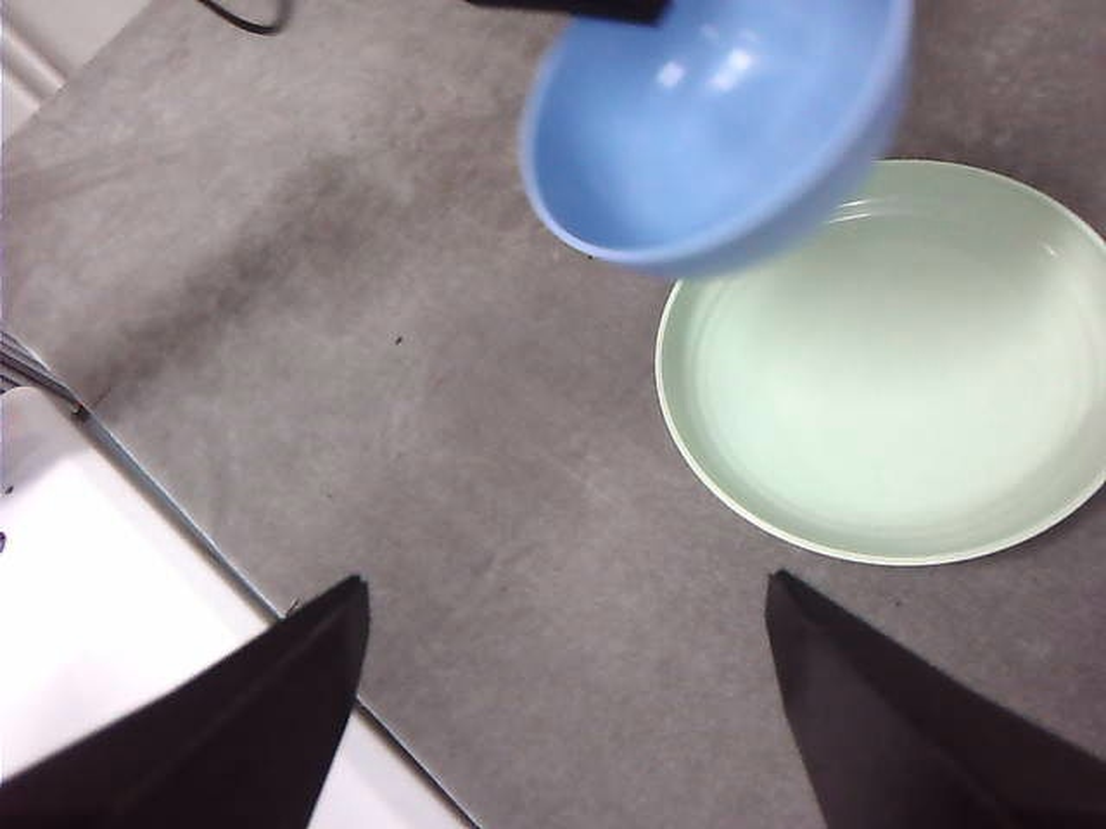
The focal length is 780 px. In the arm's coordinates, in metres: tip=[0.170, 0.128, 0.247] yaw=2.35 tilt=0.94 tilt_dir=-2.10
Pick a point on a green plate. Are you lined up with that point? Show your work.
Green plate: at (889, 396)
Spot straight below the gripper: (749, 761)
Gap right in the picture: about 0.079 m
Gap up in the picture: about 0.148 m
Picture right, in the arm's axes = (cos(yaw), sin(yaw)) = (cos(2.35), sin(2.35)) = (-0.703, 0.711)
Picture up, in the arm's axes = (-sin(yaw), cos(yaw)) = (-0.711, -0.703)
Move = gap right * picture right + gap up * picture up = 0.079 * (-0.703, 0.711) + 0.148 * (-0.711, -0.703) = (-0.161, -0.048) m
Target = tip + move = (0.170, 0.128) + (-0.161, -0.048) = (0.009, 0.080) m
Distance to move = sqrt((-0.161)^2 + (-0.048)^2) = 0.168 m
Lined up (within 0.02 m)? 0.168 >= 0.02, so no
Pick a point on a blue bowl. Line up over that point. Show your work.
Blue bowl: at (697, 139)
Spot straight below the gripper: (749, 761)
Gap right in the picture: about 0.016 m, ignoring height (the point only appears left of the landing spot because of the viewpoint)
Gap up in the picture: about 0.219 m
Picture right, in the arm's axes = (cos(yaw), sin(yaw)) = (cos(2.35), sin(2.35)) = (-0.703, 0.711)
Picture up, in the arm's axes = (-sin(yaw), cos(yaw)) = (-0.711, -0.703)
Move = gap right * picture right + gap up * picture up = 0.016 * (-0.703, 0.711) + 0.219 * (-0.711, -0.703) = (-0.167, -0.143) m
Target = tip + move = (0.170, 0.128) + (-0.167, -0.143) = (0.003, -0.015) m
Distance to move = sqrt((-0.167)^2 + (-0.143)^2) = 0.220 m
Lined up before the move (within 0.02 m)? 0.220 >= 0.02, so no
